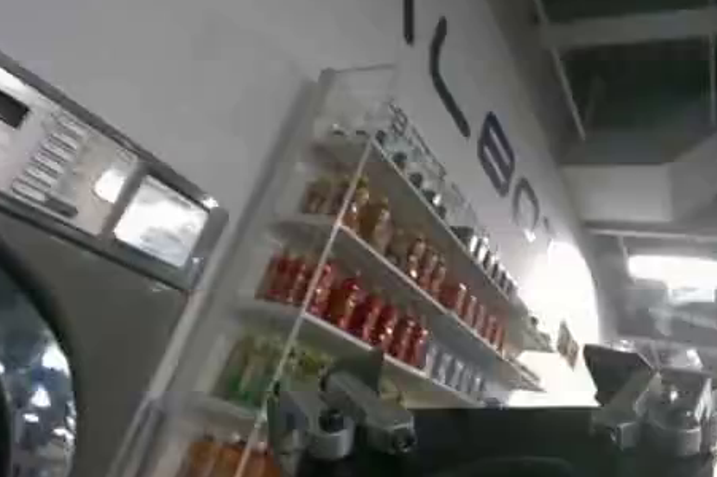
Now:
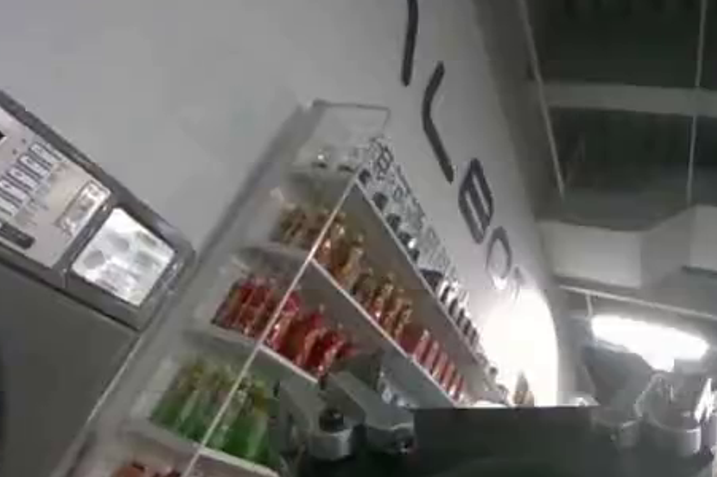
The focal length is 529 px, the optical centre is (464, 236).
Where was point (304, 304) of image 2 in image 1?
[340, 270]
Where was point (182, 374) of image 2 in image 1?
[235, 349]
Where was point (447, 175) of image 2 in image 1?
[463, 131]
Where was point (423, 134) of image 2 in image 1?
[434, 91]
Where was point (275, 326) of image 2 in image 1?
[316, 291]
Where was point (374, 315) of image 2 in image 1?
[409, 275]
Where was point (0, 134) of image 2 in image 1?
[26, 108]
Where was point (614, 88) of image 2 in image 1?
[624, 18]
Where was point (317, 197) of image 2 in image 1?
[338, 165]
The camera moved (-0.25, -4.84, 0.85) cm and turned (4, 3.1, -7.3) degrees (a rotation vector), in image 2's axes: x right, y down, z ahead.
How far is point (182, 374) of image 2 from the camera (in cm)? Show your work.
Match in image 1: (235, 349)
Lens distortion: small
Without the rotation = (235, 349) rotated by (-4, -3.1, 7.3) degrees = (181, 358)
Parallax in y = 358 - 374 = -16 px
Pixels from centre = 358 - 236 = 122 px
Depth = (focal length * move down - pixels from centre * move ahead) / parallax = (529 * (-4.84) - 122 * 0.85) / (-16) = (-2560.36 - 103.7) / (-16) = -2664.06 / (-16) = 166.5 cm
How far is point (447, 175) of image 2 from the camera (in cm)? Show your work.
Match in image 1: (463, 131)
Lens distortion: small
Without the rotation = (463, 131) rotated by (-4, -3.1, 7.3) degrees = (445, 168)
Parallax in y = 168 - 175 = -7 px, too small to triangulate
Depth: about 325.6 cm
